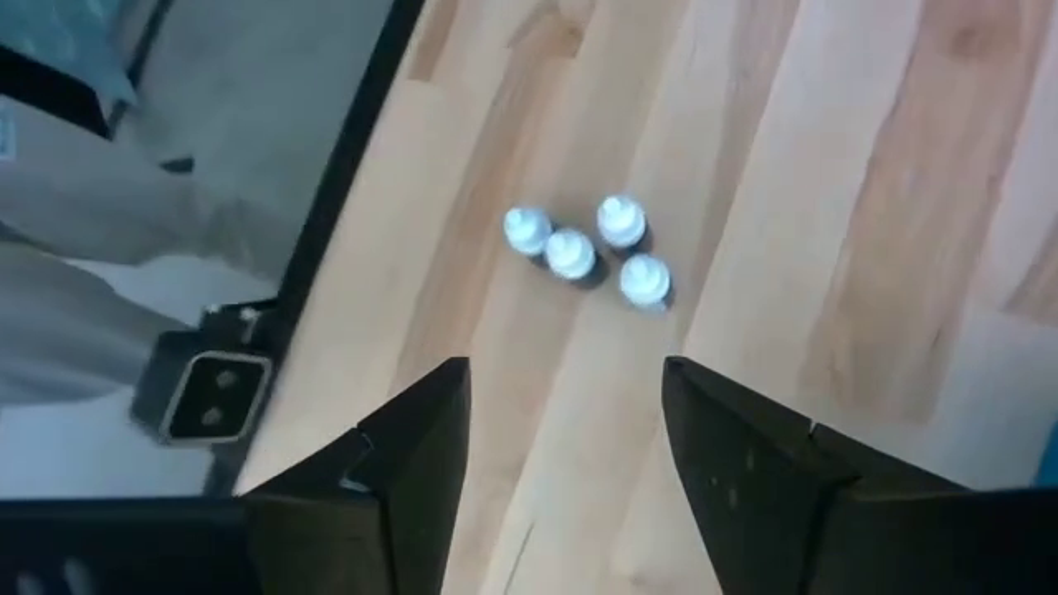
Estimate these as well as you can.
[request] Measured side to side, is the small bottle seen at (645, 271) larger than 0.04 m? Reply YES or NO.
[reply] NO
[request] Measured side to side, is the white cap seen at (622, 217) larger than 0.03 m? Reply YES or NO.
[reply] NO
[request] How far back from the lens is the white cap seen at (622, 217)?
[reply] 0.192 m
